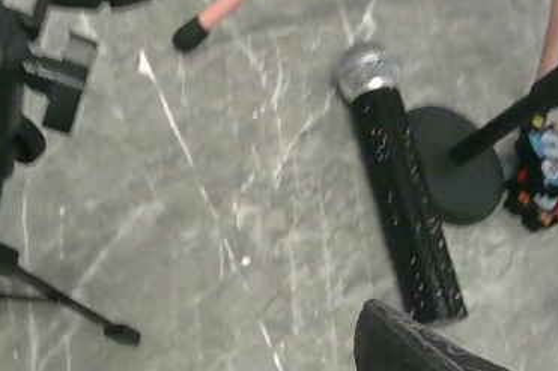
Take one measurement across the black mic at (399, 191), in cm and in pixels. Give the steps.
Actual span ≈ 22.0 cm
Edge pixels: (360, 44), (434, 321)
Span in the image = sqrt((434 - 360)^2 + (321 - 44)^2) = 287 px
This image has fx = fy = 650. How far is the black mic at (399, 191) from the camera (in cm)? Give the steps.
Depth = focal length * actual span / span in the image = 650 * 22.0 / 287 = 49.8 cm
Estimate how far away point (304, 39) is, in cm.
55.1
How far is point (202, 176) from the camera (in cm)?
46.1
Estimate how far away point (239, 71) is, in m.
0.512
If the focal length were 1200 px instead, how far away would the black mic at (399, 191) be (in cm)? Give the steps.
Depth = focal length * actual span / span in the image = 1200 * 22.0 / 287 = 92.0 cm
